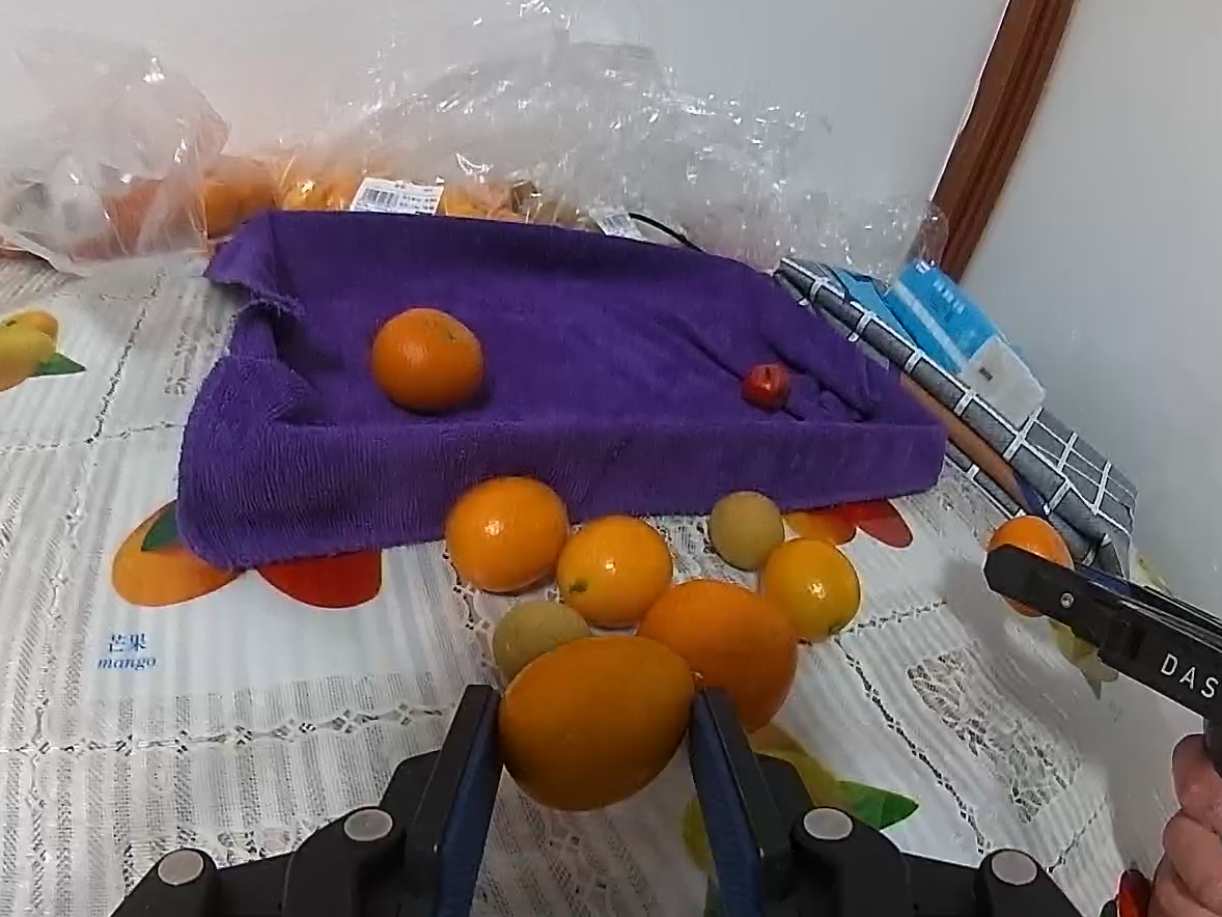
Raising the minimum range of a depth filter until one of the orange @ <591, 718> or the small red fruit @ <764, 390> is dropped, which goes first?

the orange

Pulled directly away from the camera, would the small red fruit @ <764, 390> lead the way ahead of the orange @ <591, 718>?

yes

